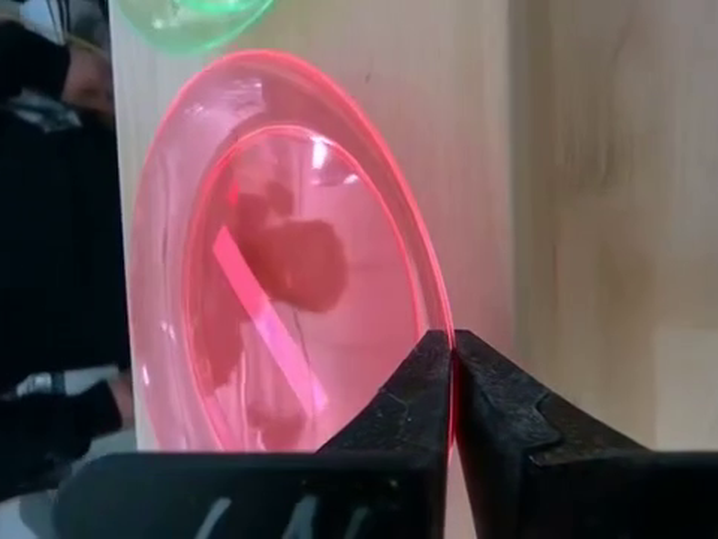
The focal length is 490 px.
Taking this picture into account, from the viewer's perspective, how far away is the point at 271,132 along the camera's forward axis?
0.513 feet

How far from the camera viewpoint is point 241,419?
0.173 m

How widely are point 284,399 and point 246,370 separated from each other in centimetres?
2.0

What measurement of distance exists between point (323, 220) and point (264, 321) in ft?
0.136

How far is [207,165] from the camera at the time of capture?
0.584 feet

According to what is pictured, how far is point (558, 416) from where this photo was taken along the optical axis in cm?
6.4

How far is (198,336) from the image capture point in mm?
186

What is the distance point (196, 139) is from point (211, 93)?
0.73 inches

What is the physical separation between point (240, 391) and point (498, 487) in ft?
0.396

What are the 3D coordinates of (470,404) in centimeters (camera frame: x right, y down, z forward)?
(2.0, 2.4, 8.5)

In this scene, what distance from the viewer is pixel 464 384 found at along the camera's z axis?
8.7 centimetres

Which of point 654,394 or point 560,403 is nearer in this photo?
point 560,403

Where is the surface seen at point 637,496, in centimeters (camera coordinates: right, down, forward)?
(2.1, 1.7, 3.4)

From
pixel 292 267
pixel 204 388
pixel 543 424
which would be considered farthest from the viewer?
pixel 204 388

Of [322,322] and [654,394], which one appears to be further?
[654,394]

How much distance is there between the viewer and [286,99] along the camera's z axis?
5.89 inches

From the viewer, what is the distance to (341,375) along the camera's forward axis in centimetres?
14.7
